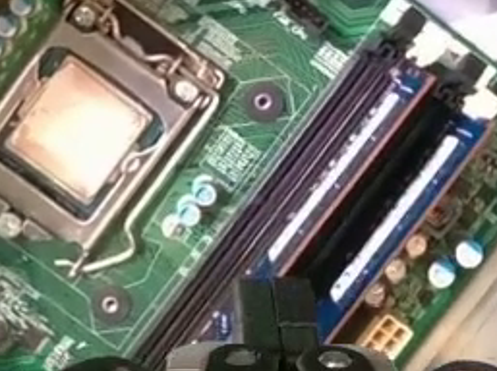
Before grasping, the arm should get the CPU socket into the image centre. Should the camera yaw right or left? -> Left
Which way does the motherboard seen at (35, 80) travel if it's shoved outward, away from the photo's middle, right or left? -> Left
If this photo were flipped left to right, which half would the CPU socket appear in, left or right? -> Right
